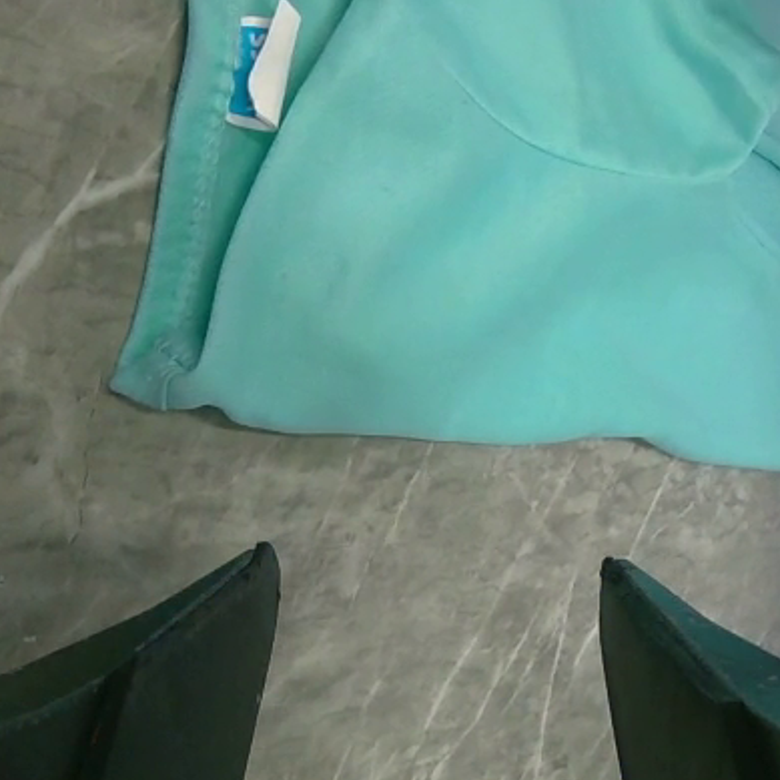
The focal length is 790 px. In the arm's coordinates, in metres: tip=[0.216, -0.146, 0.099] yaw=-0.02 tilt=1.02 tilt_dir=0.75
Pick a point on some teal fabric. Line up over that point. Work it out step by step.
Teal fabric: at (548, 217)
Spot straight below the gripper: (190, 489)
Offset right in the image ≈ 0.126 m
Offset up in the image ≈ 0.076 m
Image right, in the arm's axes = (cos(yaw), sin(yaw)) = (cos(-0.02), sin(-0.02)) = (1.000, -0.020)
Image up, in the arm's axes = (-sin(yaw), cos(yaw)) = (0.020, 1.000)
Move = offset right * image right + offset up * image up = 0.126 * (1.000, -0.020) + 0.076 * (0.020, 1.000) = (0.128, 0.073) m
New position = tip + move = (0.216, -0.146) + (0.128, 0.073) = (0.344, -0.073) m
Distance to move = sqrt(0.128^2 + 0.073^2) = 0.147 m
Lined up already (within 0.02 m)? 0.147 >= 0.02, so no
